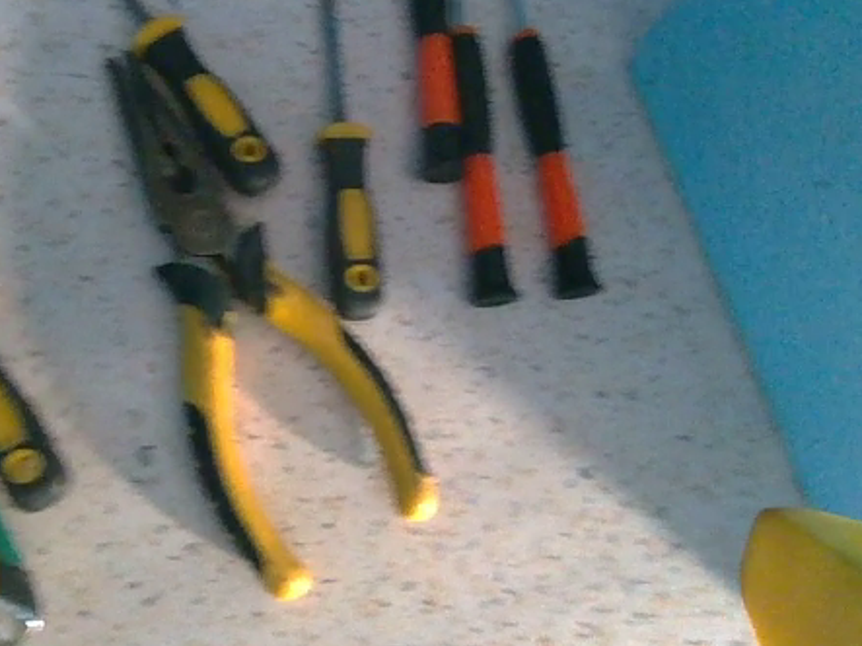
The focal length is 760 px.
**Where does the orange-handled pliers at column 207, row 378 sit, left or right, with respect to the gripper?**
Easy: left.

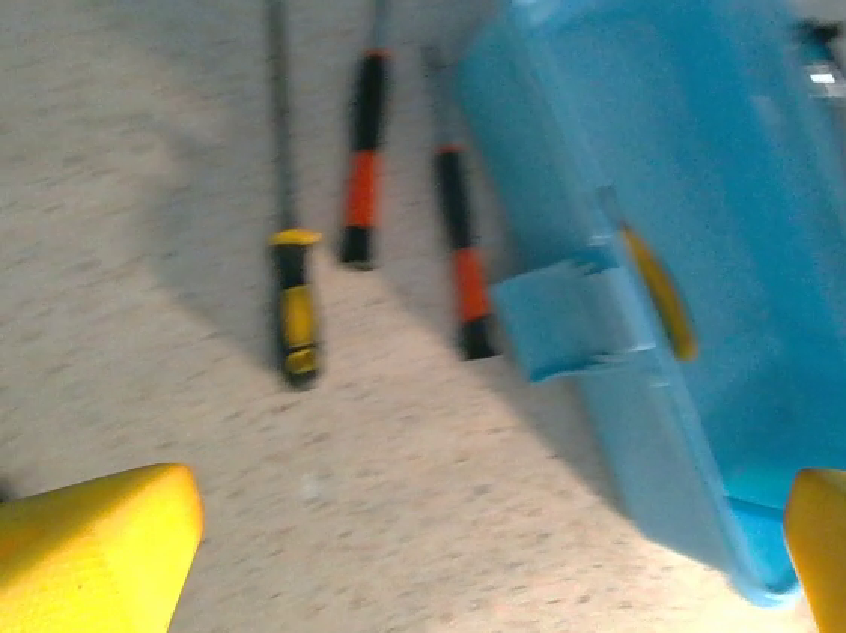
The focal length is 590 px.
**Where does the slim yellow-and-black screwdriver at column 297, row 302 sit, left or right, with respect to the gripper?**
Easy: left.

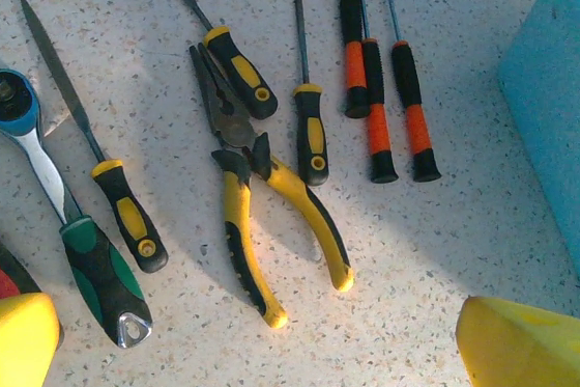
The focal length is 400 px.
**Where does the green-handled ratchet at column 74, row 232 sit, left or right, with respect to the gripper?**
Easy: left.

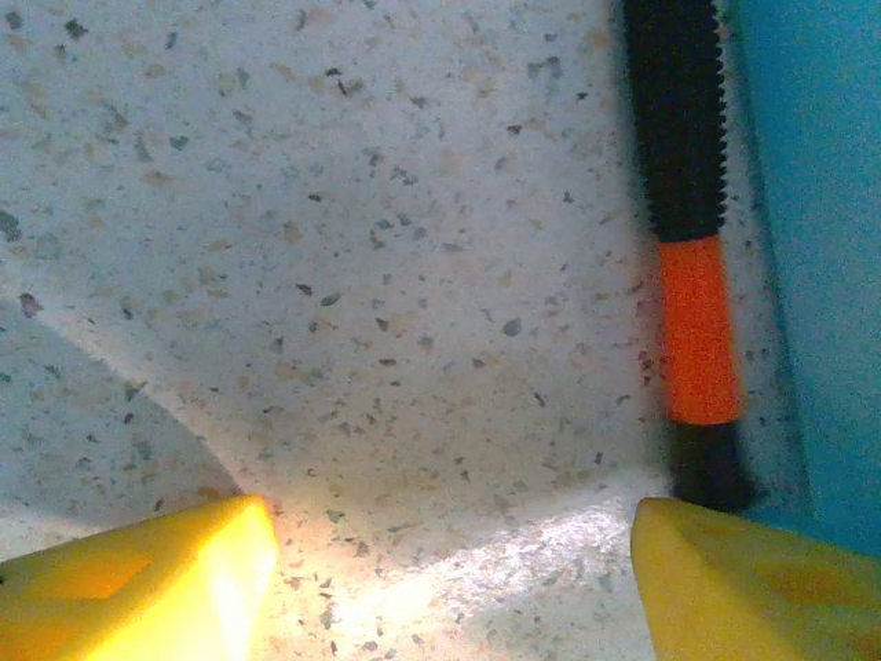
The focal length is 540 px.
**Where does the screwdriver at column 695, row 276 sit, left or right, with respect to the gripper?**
Easy: right.

